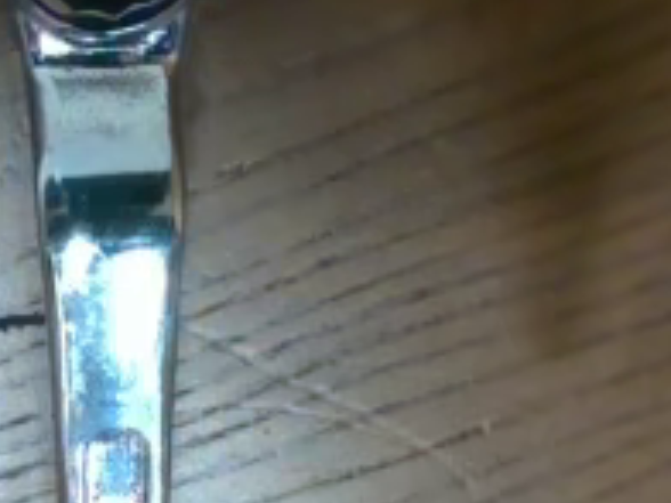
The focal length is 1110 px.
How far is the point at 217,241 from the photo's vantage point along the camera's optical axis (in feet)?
0.332

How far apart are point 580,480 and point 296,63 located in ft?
0.192

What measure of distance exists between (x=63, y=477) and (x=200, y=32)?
4.6 centimetres

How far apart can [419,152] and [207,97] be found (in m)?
0.020

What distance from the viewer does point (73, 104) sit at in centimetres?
8.8

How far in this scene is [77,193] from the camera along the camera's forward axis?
9.0 cm

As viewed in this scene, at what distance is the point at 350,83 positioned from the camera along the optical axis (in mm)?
97

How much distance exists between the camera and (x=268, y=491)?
0.382 ft

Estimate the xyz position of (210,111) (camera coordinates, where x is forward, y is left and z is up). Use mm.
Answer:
(95, 11, 12)

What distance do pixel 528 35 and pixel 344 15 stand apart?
16 mm

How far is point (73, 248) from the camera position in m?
0.093

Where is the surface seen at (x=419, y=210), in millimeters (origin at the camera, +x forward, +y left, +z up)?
(105, -7, 4)

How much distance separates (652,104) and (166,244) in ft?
0.148

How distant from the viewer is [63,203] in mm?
91

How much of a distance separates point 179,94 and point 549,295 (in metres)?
0.042

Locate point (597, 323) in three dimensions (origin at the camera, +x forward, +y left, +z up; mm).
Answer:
(116, -25, -7)

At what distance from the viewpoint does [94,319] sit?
0.317ft

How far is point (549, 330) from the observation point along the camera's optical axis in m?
0.115
